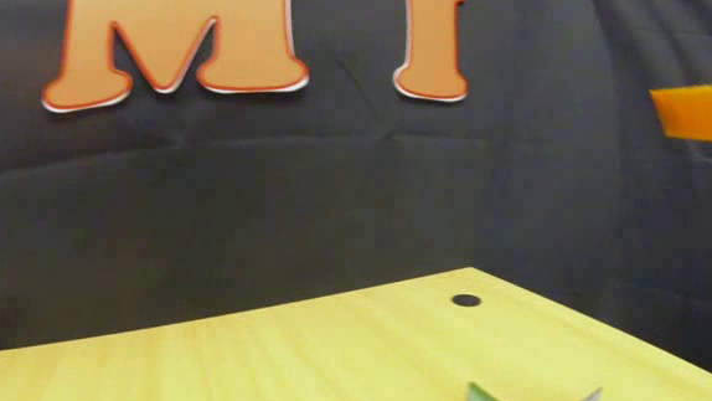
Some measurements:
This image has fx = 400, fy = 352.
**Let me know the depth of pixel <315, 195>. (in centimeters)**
64.5 cm

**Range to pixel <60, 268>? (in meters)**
0.484 m

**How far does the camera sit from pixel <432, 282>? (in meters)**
0.772 m

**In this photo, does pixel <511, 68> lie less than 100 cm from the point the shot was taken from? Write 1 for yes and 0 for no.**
1

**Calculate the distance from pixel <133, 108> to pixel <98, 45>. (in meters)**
0.127 m

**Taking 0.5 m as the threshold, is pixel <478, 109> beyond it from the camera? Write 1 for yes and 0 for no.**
1

